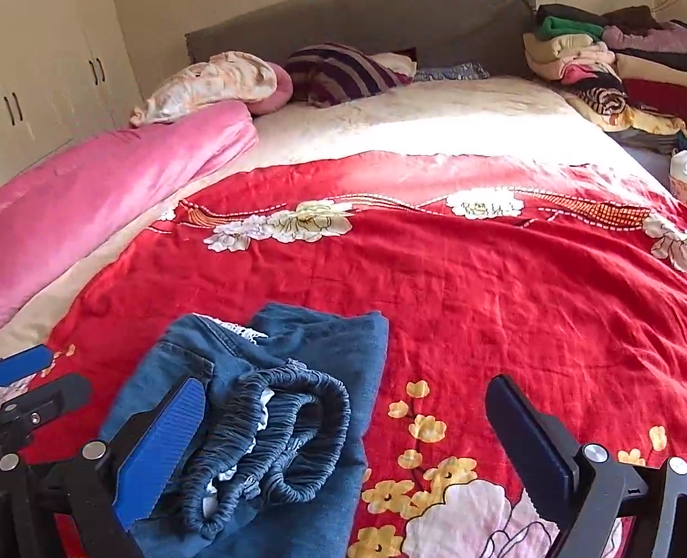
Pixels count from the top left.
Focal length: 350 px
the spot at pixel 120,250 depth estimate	56 cm.
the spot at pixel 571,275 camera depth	28 cm.
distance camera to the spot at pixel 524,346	24 cm.
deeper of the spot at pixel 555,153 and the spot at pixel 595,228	The spot at pixel 555,153.
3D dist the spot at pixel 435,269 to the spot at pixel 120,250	56 cm.
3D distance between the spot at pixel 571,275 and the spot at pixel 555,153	38 cm.
